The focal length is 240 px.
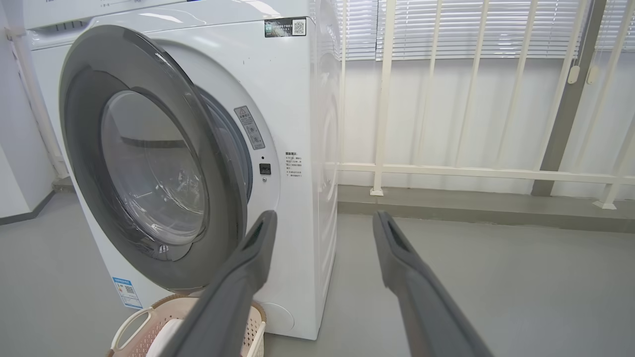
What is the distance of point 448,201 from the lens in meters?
1.343

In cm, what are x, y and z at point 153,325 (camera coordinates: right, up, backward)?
(-39.8, -31.0, -58.4)

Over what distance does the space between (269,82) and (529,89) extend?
1453 mm

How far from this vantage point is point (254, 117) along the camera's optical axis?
0.460 metres

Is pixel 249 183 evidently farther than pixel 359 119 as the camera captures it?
No

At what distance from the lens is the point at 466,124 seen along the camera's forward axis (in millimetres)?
1235

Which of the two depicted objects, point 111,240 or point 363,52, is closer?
point 111,240

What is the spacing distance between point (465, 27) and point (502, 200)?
3.023ft

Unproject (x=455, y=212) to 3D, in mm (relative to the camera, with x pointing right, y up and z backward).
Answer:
(734, -77, -1270)

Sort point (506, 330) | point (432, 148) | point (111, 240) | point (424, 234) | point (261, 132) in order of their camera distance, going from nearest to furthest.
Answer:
point (261, 132)
point (111, 240)
point (506, 330)
point (424, 234)
point (432, 148)

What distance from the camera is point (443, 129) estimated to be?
134.8 centimetres

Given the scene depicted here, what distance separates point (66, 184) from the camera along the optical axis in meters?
1.799

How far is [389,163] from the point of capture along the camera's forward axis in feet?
4.844

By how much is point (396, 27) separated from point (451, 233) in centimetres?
105.6

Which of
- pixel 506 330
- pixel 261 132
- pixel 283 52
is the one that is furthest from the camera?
pixel 506 330

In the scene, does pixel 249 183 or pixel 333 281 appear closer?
pixel 249 183

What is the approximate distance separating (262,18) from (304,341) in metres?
0.736

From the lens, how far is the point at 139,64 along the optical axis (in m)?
0.364

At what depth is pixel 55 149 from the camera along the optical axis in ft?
6.012

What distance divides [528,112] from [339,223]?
115.8cm

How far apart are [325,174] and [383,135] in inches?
33.19

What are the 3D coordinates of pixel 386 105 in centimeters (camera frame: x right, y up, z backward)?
(36.4, 47.9, -124.5)

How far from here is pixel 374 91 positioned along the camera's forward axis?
1.340 meters
